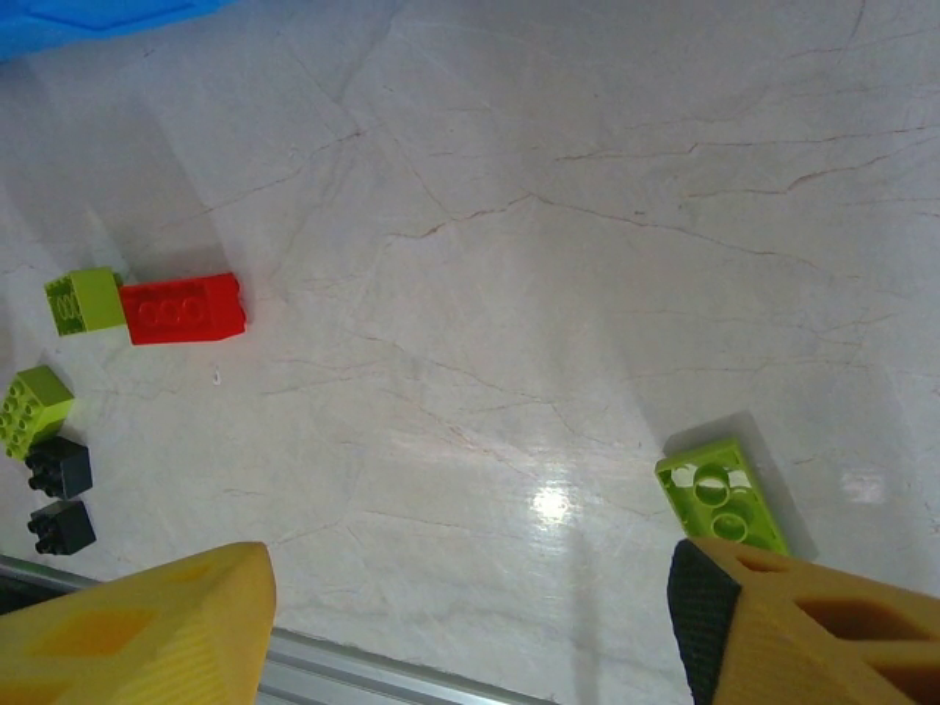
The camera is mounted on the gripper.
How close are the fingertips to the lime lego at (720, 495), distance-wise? 0.161 meters
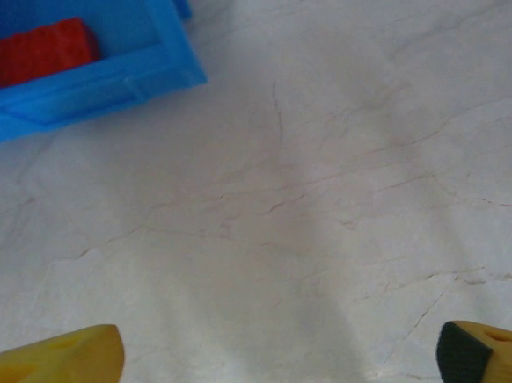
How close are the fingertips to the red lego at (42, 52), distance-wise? 0.246 meters
